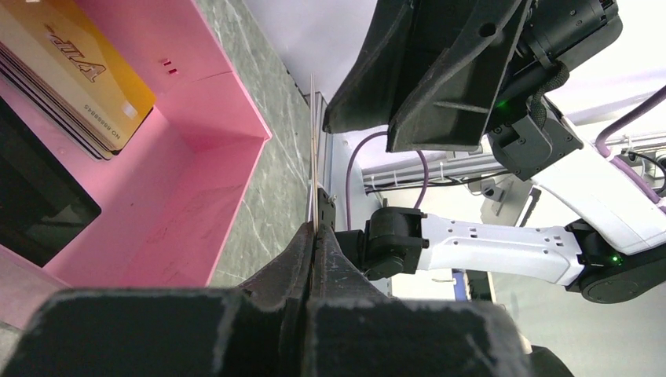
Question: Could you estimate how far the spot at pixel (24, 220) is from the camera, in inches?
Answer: It's roughly 6.4 inches from the lens.

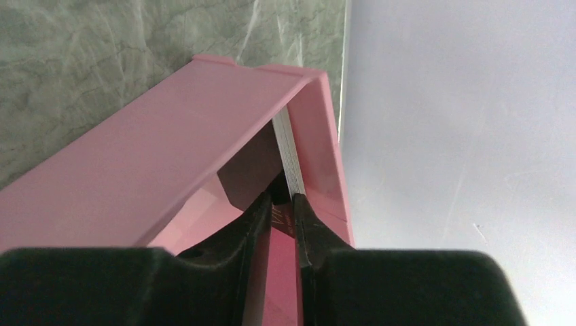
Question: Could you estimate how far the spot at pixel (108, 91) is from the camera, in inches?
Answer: It's roughly 4.7 inches from the lens.

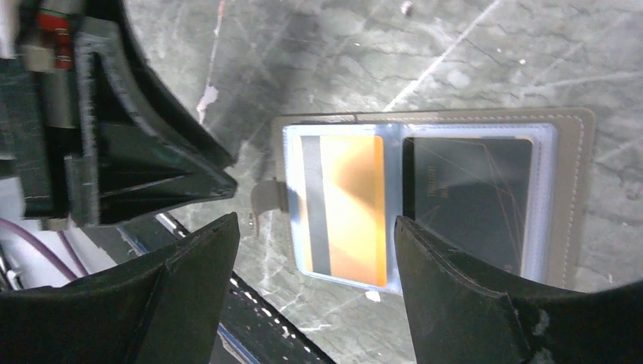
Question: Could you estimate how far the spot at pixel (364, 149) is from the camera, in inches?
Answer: It's roughly 6.6 inches from the lens.

